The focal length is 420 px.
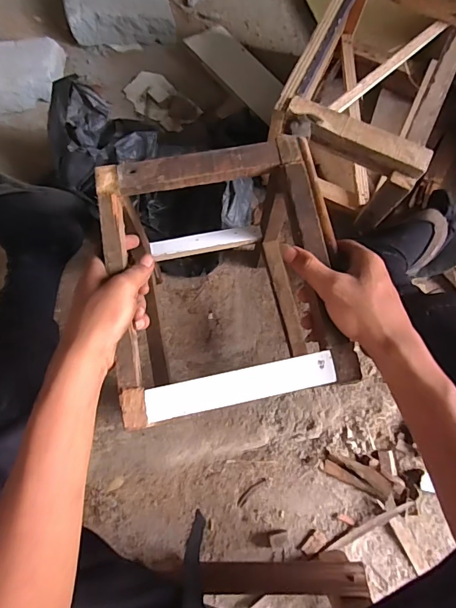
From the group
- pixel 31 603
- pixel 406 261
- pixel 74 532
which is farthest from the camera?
pixel 406 261

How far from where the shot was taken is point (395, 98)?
812mm

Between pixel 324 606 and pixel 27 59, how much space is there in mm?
1040

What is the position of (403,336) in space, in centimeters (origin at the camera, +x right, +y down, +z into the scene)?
(14.8, 2.7, 36.2)

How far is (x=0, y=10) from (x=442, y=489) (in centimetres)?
115.7

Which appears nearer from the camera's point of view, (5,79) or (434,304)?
(434,304)

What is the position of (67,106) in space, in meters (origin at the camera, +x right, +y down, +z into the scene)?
(-0.250, -0.307, 0.631)

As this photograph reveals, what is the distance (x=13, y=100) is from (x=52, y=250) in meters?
0.34

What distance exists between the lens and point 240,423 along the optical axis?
703mm

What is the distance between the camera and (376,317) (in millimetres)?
366

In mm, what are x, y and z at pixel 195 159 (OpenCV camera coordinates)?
(-34, -151, 430)

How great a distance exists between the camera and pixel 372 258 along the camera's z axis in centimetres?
39.3

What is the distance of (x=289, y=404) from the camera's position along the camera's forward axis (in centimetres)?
70.9

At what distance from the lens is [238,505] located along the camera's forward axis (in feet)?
2.31

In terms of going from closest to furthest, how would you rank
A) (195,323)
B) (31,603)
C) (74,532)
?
(31,603) < (74,532) < (195,323)

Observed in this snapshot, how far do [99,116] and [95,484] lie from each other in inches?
23.27

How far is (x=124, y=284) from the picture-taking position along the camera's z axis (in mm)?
369

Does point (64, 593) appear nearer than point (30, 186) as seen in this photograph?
Yes

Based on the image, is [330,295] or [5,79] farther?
[5,79]

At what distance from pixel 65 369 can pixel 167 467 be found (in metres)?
0.42

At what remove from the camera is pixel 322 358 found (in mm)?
386

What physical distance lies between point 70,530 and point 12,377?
267 mm

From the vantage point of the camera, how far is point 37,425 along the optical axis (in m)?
0.33
